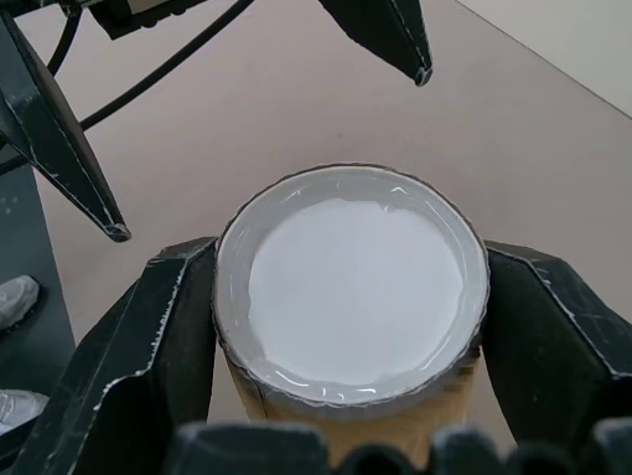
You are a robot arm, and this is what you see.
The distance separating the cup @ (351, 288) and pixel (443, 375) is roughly 0.9 inches.
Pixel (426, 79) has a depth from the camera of 4.7 inches.
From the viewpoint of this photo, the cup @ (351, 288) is 3.6 inches away.
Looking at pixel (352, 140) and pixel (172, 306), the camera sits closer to pixel (172, 306).
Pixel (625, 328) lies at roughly 2.6 inches from the camera.
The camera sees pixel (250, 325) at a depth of 3.4 inches.
